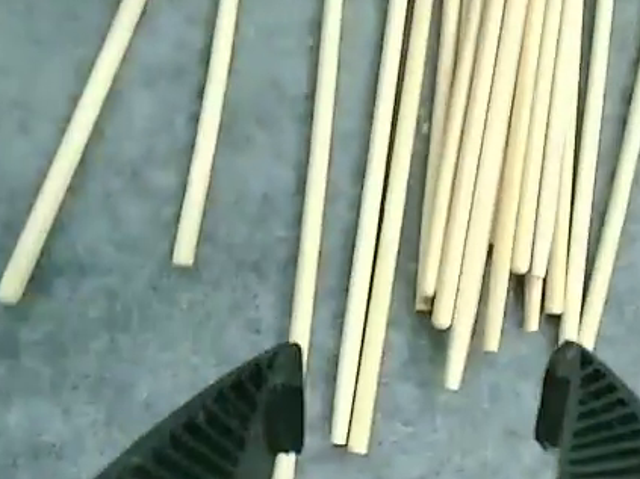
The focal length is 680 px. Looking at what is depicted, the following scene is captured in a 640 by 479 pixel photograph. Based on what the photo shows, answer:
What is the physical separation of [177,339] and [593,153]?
0.461 ft

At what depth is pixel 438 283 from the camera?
0.660ft

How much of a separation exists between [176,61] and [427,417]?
0.128 metres

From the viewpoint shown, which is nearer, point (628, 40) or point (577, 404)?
point (577, 404)

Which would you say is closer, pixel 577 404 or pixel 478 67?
pixel 577 404

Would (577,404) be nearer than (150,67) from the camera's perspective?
Yes

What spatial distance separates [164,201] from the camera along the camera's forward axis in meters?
0.197

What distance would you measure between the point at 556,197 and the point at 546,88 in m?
0.035

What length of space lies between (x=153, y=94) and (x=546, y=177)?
0.122m

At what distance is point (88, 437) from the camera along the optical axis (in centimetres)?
18.7

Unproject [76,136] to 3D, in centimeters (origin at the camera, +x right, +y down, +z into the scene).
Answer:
(-6.7, -2.8, 19.3)

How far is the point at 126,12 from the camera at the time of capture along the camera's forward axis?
198 mm

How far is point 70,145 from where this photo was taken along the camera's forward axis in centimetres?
19.2

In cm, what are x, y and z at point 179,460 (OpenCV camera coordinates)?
(-1.9, 3.1, 9.7)

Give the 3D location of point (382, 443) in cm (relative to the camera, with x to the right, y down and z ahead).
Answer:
(1.8, 5.8, 19.6)

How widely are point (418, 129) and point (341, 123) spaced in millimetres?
25

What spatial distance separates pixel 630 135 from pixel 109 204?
0.163m

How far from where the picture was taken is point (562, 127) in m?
0.214

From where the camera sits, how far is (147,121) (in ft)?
0.653

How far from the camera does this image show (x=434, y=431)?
0.651 ft

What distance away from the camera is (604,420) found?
0.101 m
